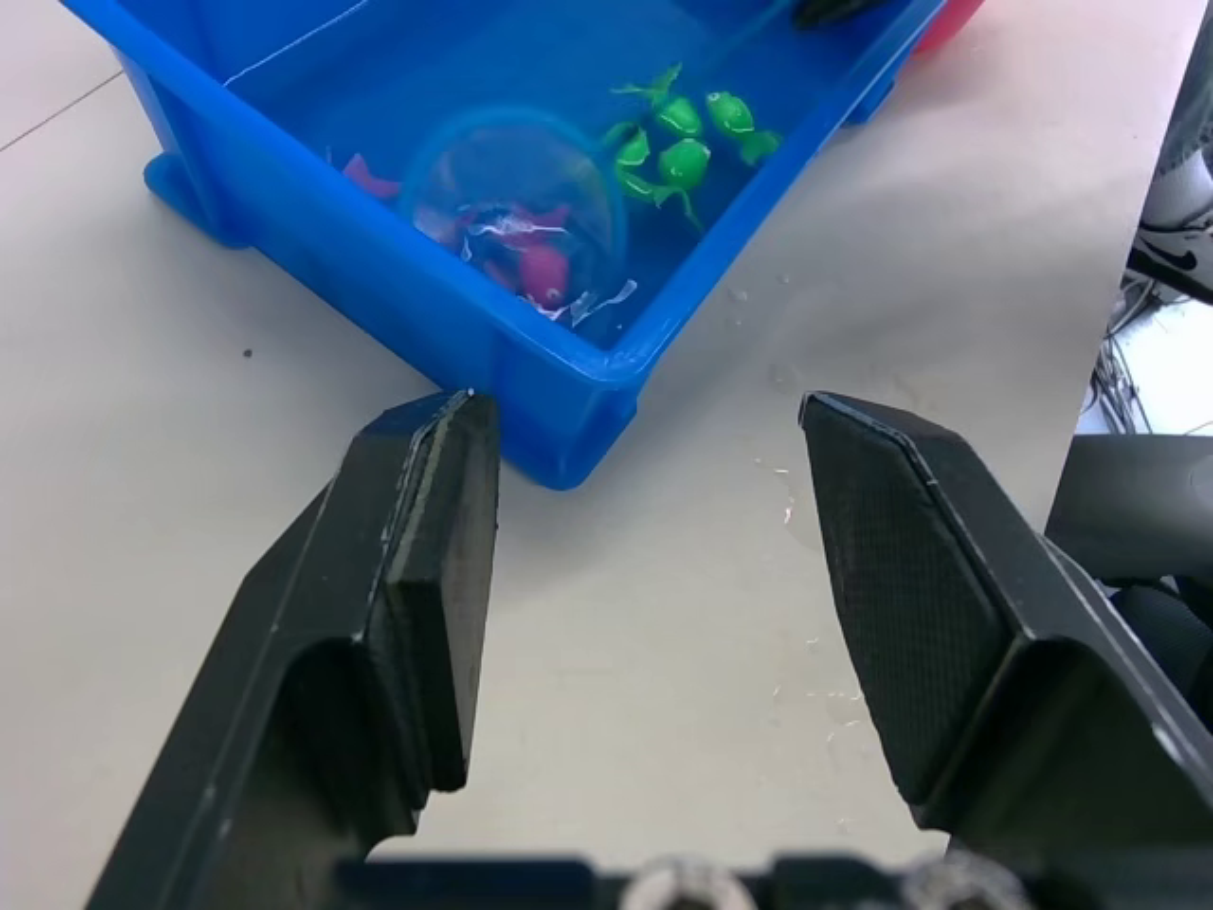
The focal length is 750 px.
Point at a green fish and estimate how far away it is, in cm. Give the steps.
Position in the image: (730, 114)
Edges: (718, 91), (741, 137)
Apparent span = sqrt((741 - 718)^2 + (137 - 91)^2) = 51 px
Actual span: about 2.1 cm
Distance = focal length * actual span / apparent span = 750 * 2.1 / 51 = 30.9 cm
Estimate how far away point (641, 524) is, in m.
0.237
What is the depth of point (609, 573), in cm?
22.9
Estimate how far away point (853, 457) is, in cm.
8.1
